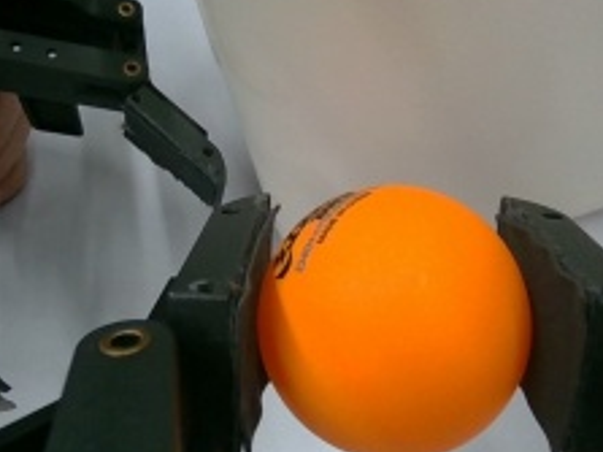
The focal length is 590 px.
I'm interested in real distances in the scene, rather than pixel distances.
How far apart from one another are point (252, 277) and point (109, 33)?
0.476 feet

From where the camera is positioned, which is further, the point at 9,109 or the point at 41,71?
the point at 9,109

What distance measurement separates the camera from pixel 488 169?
0.168m

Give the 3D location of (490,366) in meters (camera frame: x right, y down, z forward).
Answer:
(0.022, 0.016, 0.067)

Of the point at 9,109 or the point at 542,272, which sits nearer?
the point at 542,272

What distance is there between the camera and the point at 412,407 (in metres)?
0.065

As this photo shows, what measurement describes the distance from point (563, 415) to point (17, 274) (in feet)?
0.733

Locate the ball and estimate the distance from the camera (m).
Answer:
(393,323), 0.065 m

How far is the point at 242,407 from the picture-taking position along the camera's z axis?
0.067 metres

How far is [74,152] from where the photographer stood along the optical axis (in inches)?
10.70

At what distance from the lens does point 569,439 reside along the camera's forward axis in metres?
0.067

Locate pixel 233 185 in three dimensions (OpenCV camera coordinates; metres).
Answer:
(-0.028, -0.017, 0.250)

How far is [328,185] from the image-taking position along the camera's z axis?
16.4 centimetres

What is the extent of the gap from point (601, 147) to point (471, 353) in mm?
137

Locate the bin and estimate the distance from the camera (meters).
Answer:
(566,36), 0.127 meters

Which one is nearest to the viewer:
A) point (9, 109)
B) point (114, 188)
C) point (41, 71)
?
point (41, 71)

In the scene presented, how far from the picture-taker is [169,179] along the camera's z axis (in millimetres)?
257

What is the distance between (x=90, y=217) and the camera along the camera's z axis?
9.87 inches

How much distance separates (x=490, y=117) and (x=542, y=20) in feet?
0.100
